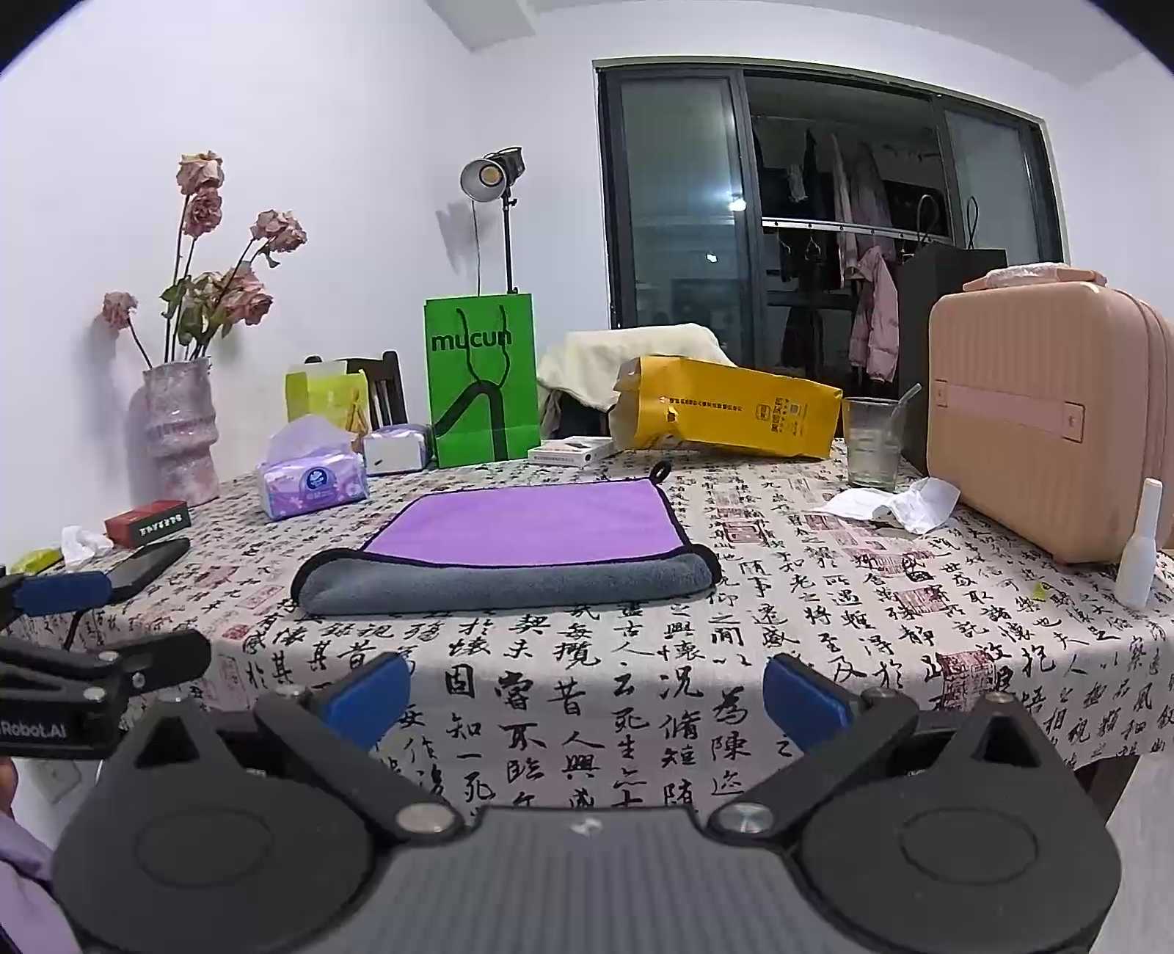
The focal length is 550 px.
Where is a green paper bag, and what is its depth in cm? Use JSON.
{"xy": [483, 385], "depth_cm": 84.1}
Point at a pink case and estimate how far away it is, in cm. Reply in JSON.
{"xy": [1009, 398], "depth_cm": 38.4}
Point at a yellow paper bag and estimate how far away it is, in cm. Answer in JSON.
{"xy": [670, 402], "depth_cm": 70.1}
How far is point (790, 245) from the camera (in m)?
2.83
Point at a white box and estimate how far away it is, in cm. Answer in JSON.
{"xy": [572, 452], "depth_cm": 79.6}
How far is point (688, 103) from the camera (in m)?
1.92
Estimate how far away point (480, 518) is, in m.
0.55
